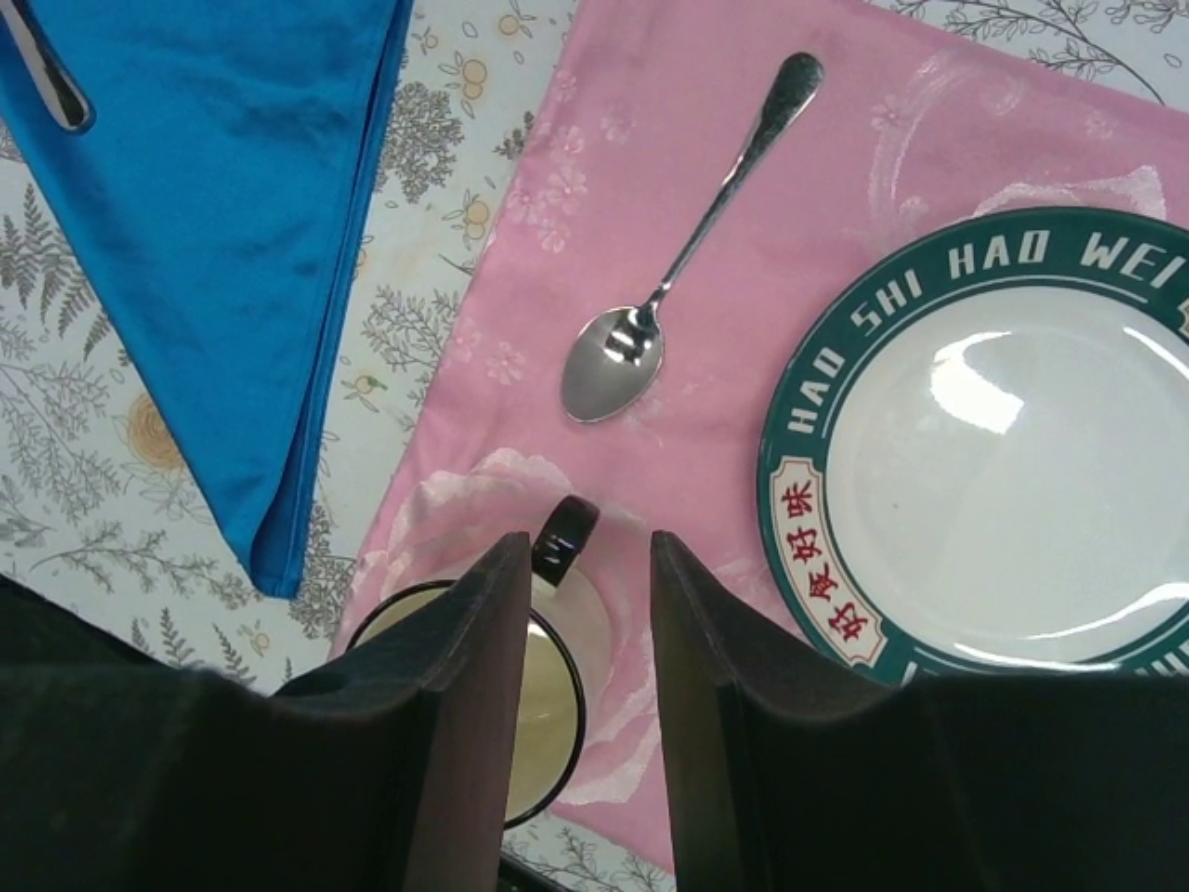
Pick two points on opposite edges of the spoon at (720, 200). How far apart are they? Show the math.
Real size ≈ 17.1 cm
Edges: (574, 419), (815, 59)
Size in the image = √((815 − 574)² + (419 − 59)²) = 433 px
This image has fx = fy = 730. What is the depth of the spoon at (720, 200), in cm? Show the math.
Depth = focal length × real size ÷ size in the image = 730 × 17.1 ÷ 433 = 28.8 cm
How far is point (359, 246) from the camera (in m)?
0.331
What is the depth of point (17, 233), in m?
0.365
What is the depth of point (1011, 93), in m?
0.269
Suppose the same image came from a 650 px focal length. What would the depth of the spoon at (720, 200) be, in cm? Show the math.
Depth = focal length × real size ÷ size in the image = 650 × 17.1 ÷ 433 = 25.7 cm
